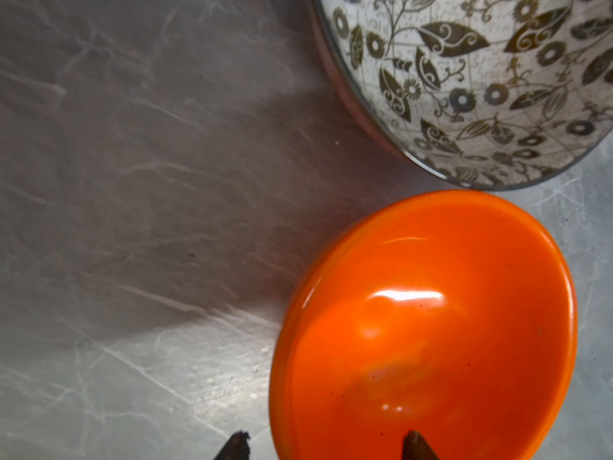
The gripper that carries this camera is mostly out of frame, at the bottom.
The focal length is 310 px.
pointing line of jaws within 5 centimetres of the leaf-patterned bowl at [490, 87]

no

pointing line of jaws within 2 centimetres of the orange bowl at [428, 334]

no

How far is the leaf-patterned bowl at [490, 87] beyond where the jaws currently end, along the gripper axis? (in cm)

8.6 centimetres

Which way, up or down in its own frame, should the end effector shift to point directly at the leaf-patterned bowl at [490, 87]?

up

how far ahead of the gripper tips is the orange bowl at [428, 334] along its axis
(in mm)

47 millimetres

